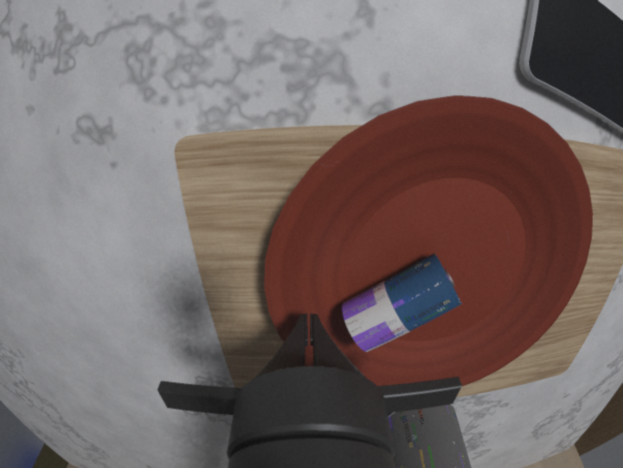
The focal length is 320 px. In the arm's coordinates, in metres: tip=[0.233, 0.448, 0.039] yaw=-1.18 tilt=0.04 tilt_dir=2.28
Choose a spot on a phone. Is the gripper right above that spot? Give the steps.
Phone: pixel (576, 55)
Spot straight below the gripper: (309, 289)
Gap right in the picture ≈ 0.151 m
Gap up in the picture ≈ 0.148 m
Picture right, in the arm's axes = (cos(yaw), sin(yaw)) = (cos(-1.18), sin(-1.18)) = (0.381, -0.925)
Picture up, in the arm's axes = (-sin(yaw), cos(yaw)) = (0.925, 0.381)
Move = gap right × picture right + gap up × picture up = 0.151 × (0.381, -0.925) + 0.148 × (0.925, 0.381) = (0.194, -0.083) m
Target = tip + move = (0.233, 0.448) + (0.194, -0.083) = (0.427, 0.365) m
Distance to move = √(0.194² + (-0.083)²) = 0.211 m
Lined up (within 0.02 m)? 0.211 ≥ 0.02, so no
